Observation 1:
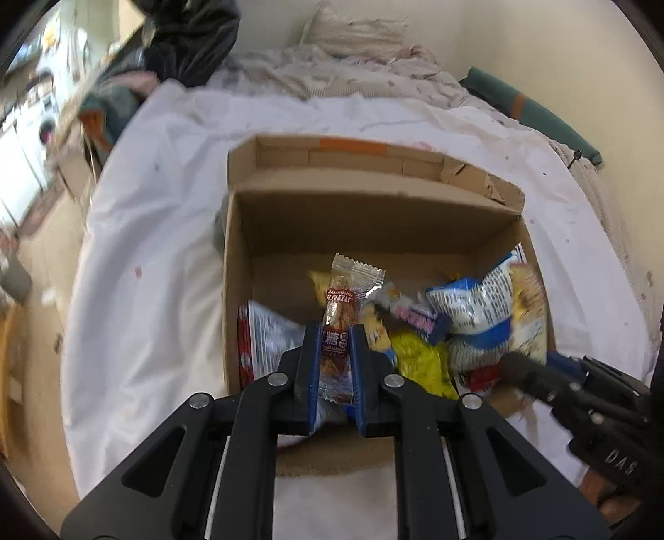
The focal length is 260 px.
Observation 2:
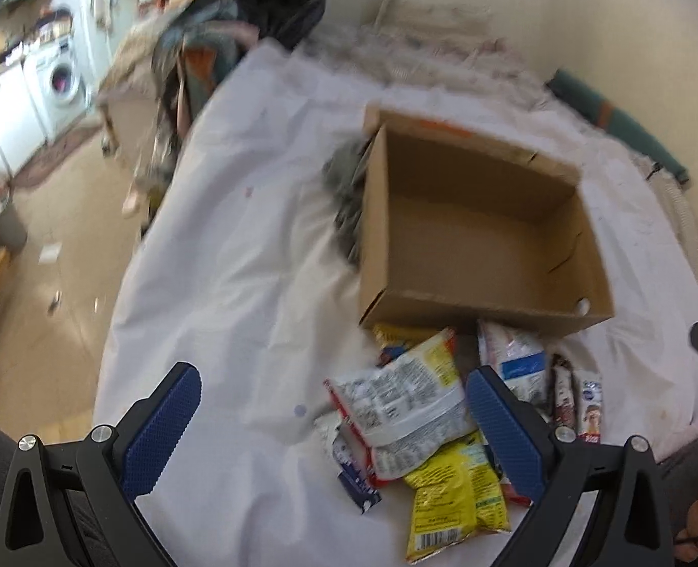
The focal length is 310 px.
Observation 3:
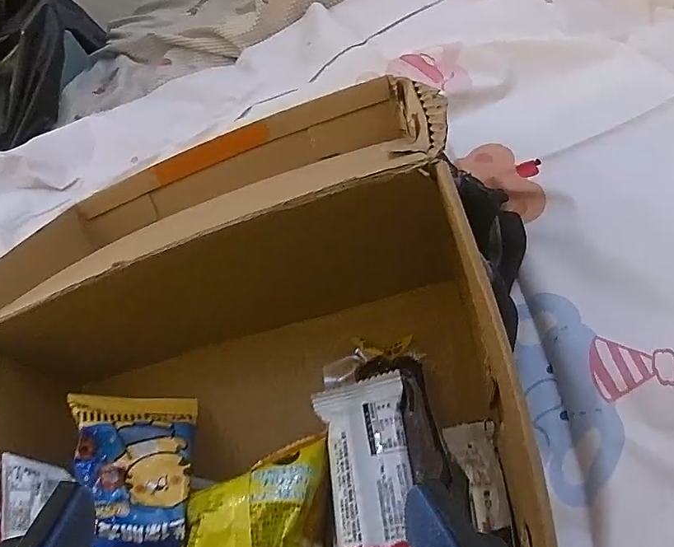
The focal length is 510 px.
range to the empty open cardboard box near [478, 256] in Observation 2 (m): 0.352
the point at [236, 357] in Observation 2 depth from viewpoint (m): 0.254
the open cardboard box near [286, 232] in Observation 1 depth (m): 0.217
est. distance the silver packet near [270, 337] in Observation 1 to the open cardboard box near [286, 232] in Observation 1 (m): 0.096
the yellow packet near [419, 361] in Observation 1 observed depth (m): 0.187
